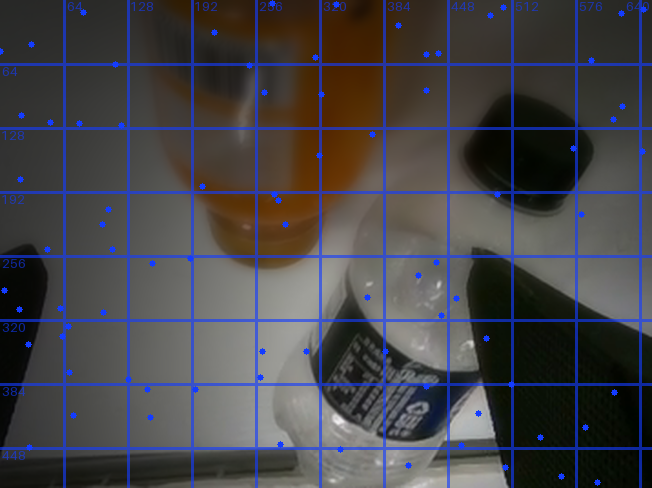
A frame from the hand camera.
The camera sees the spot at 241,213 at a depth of 8 inches.
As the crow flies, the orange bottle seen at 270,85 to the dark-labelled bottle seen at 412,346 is 4 inches.
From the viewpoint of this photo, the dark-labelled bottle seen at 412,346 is 8 inches away.
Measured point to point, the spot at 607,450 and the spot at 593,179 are 6 inches apart.
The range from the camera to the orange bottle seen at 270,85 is 6 inches.
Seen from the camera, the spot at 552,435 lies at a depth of 4 inches.
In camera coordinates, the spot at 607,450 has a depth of 4 inches.
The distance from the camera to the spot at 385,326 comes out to 8 inches.
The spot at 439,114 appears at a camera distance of 9 inches.
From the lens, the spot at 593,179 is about 9 inches away.
